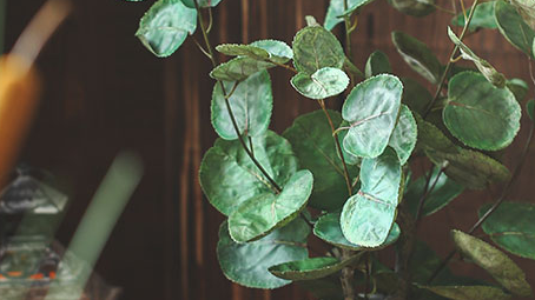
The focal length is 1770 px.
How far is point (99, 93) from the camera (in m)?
1.59
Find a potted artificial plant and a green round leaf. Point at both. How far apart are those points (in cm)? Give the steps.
Potted artificial plant: pixel (376, 111), depth ≈ 117.0 cm
Green round leaf: pixel (321, 157), depth ≈ 128.0 cm
Offset across the image ≈ 5.3 cm
Depth offset = 128.0 - 117.0 = 11.0 cm
Distance = √(offset across the image² + depth offset²) = √(5.3² + 11.0²) = 12.2 cm
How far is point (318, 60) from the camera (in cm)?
118.9
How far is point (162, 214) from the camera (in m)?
1.59
